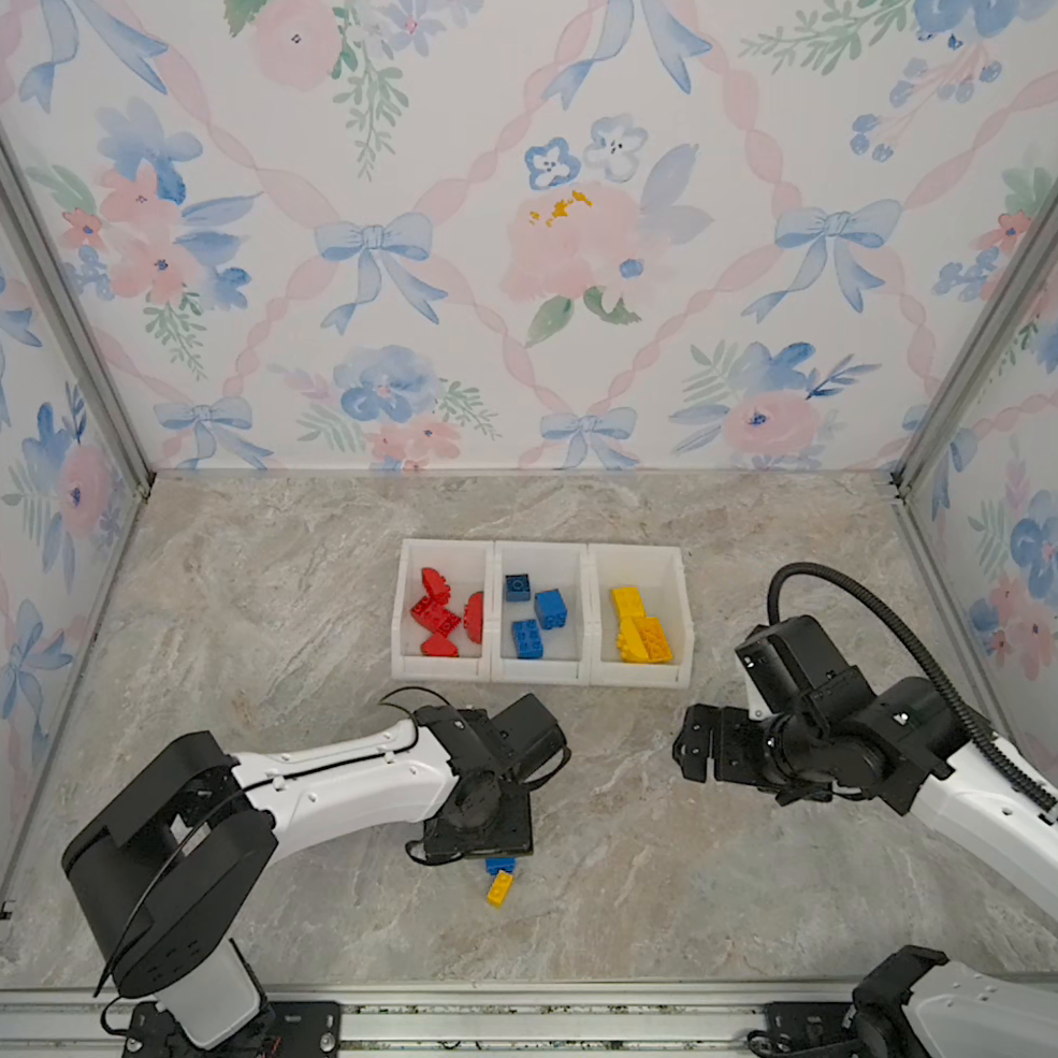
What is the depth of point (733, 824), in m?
0.896
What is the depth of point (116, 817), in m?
0.481
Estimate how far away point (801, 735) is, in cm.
62.4
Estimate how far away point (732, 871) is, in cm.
86.2
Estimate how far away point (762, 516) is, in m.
1.193
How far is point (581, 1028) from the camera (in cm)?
76.8
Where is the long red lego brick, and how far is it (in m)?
(433, 610), 1.051 m
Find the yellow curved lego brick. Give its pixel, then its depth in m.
(658, 651), 1.011 m
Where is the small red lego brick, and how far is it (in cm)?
(440, 646), 103.5 cm
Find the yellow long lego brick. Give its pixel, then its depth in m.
(632, 651), 1.004 m
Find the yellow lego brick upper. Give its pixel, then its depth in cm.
(631, 605), 106.0 cm
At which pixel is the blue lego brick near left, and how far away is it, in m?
(530, 646), 1.018 m
